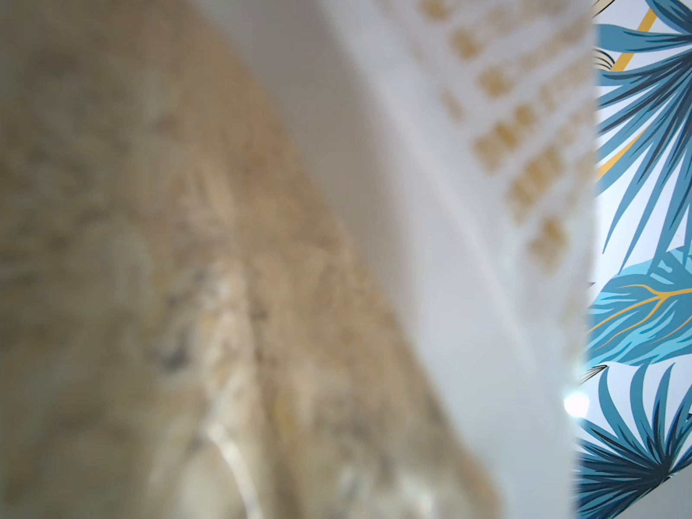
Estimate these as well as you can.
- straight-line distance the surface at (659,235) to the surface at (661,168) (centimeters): 10.3
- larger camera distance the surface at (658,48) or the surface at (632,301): surface at (632,301)
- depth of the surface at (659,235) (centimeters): 51.0
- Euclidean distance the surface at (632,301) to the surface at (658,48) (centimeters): 37.0
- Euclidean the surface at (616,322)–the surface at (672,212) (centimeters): 19.0
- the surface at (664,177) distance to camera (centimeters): 48.7
